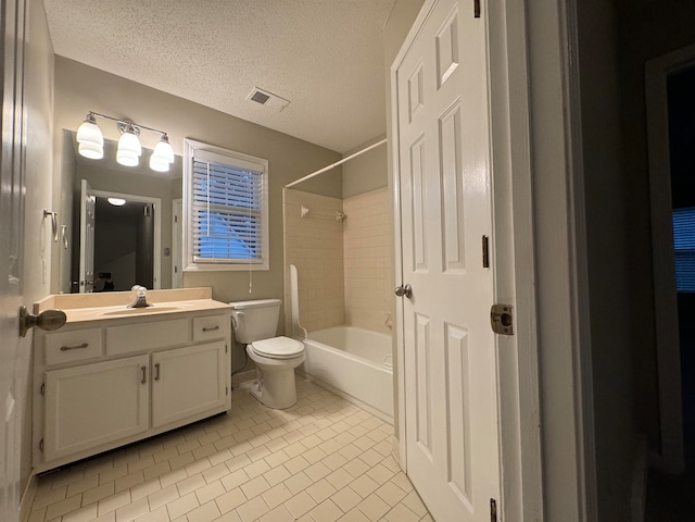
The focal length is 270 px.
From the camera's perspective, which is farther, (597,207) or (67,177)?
(67,177)

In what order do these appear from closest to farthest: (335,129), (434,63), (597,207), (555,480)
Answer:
1. (555,480)
2. (597,207)
3. (434,63)
4. (335,129)

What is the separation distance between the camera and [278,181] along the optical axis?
2.74 metres

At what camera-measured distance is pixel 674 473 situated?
1.30m

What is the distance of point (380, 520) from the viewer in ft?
3.56

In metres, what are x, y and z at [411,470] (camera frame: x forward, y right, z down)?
(1.25, 0.29, 0.97)

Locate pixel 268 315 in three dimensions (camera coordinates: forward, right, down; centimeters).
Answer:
(243, -71, 49)

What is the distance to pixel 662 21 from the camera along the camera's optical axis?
1372 millimetres

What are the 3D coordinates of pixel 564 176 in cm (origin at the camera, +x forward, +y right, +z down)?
(50, 40, -16)

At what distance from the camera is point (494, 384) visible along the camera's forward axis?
24.5 inches

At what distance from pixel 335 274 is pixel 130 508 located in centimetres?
232

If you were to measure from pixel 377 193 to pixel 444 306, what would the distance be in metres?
2.08

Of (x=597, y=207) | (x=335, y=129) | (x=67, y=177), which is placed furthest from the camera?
(x=335, y=129)

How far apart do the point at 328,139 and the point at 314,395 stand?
8.28 ft

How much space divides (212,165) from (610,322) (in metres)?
2.68

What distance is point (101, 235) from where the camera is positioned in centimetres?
189

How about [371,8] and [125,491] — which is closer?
[125,491]

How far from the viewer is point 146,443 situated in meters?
1.61

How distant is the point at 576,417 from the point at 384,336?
2259mm

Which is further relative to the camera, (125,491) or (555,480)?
(125,491)

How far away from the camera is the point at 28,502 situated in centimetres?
117

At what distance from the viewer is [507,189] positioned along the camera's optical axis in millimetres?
568

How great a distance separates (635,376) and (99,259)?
3.10 meters
